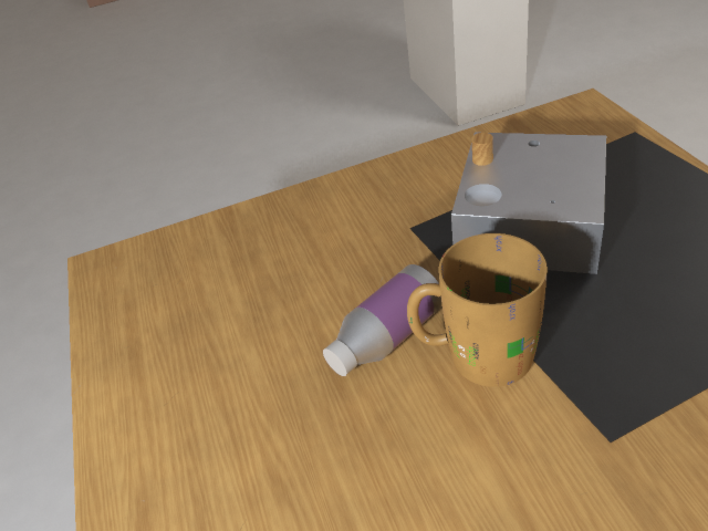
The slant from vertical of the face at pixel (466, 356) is 5°.
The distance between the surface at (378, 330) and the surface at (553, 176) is 251 mm.
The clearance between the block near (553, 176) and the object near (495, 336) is 76 mm.
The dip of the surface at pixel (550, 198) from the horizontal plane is 1°.
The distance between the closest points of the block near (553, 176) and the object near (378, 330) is 65 mm.
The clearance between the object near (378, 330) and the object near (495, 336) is 15 mm.
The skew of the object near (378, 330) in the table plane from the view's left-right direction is 44°.
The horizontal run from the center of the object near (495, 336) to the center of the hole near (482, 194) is 154 mm.
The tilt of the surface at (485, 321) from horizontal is 89°.
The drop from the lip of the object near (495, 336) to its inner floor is 104 mm.
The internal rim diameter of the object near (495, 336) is 80 mm.
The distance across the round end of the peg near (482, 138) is 22 mm.
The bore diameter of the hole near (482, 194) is 37 mm.
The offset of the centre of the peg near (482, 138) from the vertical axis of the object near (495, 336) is 217 mm.
